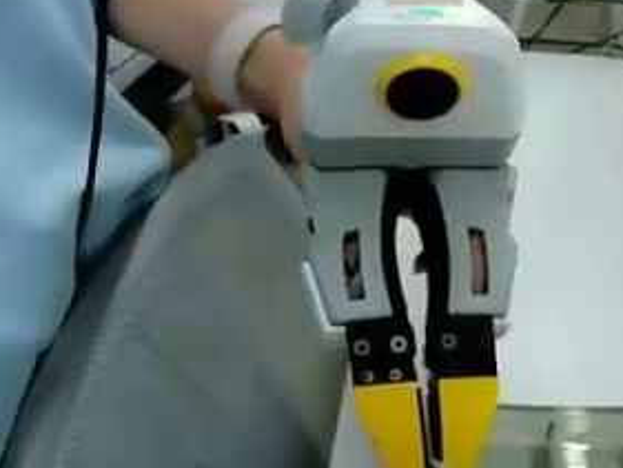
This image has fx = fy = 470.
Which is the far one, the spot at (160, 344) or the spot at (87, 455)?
spot at (160, 344)
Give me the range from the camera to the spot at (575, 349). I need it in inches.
10.8
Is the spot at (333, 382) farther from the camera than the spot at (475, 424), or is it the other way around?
spot at (333, 382)
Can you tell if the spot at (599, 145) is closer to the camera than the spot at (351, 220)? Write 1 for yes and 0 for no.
0
